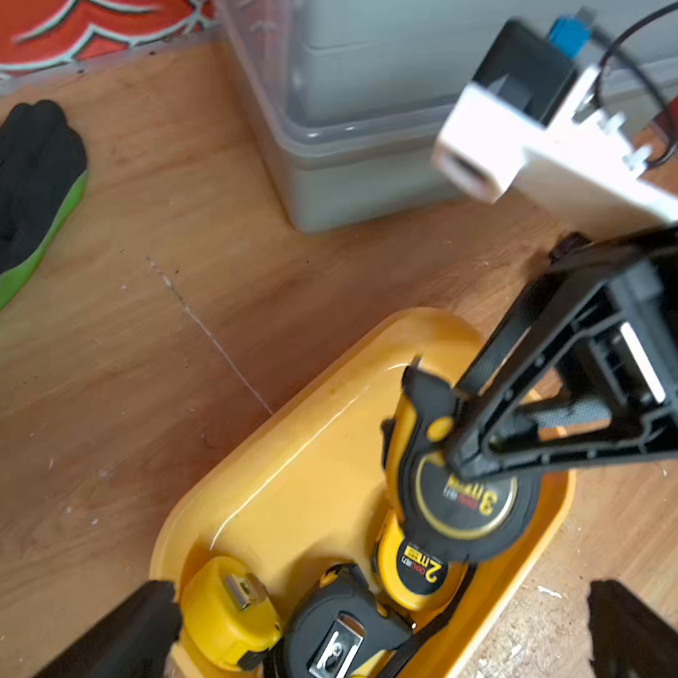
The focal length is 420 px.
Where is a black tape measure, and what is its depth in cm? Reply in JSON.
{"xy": [339, 637], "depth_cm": 24.1}
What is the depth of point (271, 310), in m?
0.34
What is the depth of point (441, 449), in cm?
16.0
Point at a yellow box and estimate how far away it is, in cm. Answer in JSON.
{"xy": [308, 466], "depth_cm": 30.4}
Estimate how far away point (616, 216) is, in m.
0.15
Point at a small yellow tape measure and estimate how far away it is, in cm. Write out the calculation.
Location: (224, 612)
Edges: (191, 578), (264, 651)
Apparent size = sqrt((264 - 191)^2 + (651 - 578)^2) = 103 px
Physical size ≈ 5.3 cm
Distance = focal length * physical size / apparent size = 420 * 5.3 / 103 = 21.6 cm
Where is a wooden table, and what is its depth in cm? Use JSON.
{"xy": [62, 453], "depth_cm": 27.8}
